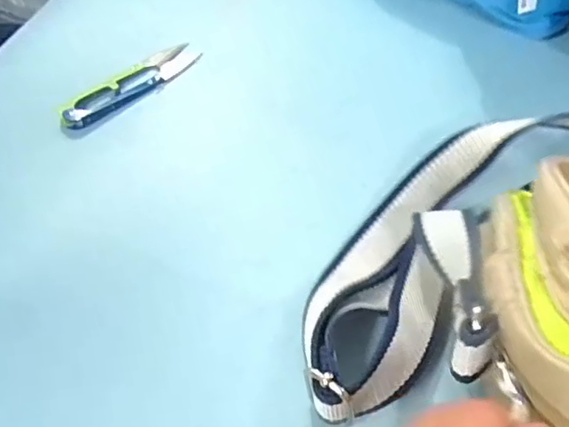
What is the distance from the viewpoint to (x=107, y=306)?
33.3 cm

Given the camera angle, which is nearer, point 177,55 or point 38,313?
point 38,313

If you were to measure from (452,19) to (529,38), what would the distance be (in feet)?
0.211

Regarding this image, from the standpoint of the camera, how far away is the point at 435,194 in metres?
0.371

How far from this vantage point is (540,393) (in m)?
0.237

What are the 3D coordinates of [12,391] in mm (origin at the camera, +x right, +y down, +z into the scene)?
(-139, 91, 288)

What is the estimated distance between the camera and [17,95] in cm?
43.4

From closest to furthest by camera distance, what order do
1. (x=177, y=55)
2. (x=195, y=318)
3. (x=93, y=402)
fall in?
(x=93, y=402) → (x=195, y=318) → (x=177, y=55)

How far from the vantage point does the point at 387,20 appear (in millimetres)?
495

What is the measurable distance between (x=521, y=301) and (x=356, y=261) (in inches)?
4.31

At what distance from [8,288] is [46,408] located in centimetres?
7.9

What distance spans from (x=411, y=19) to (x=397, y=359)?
0.317 meters

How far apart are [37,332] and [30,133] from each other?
0.594 ft

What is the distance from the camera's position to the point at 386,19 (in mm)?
496

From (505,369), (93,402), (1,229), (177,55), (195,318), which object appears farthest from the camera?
(177,55)

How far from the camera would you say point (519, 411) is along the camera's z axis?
241 millimetres

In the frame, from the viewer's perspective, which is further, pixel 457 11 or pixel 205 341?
pixel 457 11

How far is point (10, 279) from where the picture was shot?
334 millimetres

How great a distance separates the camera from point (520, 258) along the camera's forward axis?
0.274m

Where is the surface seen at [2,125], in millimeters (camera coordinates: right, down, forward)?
(-212, -66, 423)

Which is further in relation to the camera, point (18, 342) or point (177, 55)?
point (177, 55)

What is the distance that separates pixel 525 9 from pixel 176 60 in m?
0.274

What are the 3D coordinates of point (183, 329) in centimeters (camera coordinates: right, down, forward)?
(-5.8, 6.6, 32.7)
